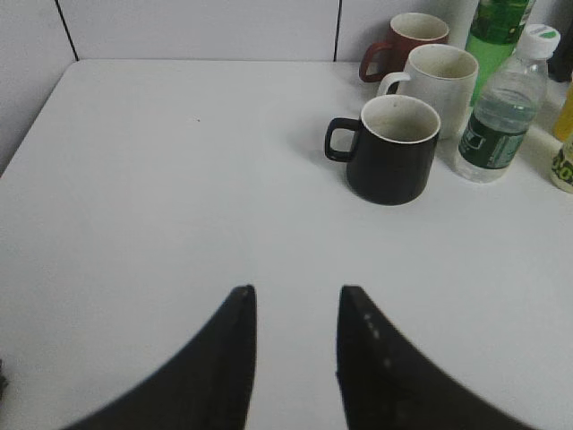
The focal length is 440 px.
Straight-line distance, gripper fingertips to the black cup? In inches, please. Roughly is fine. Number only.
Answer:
14
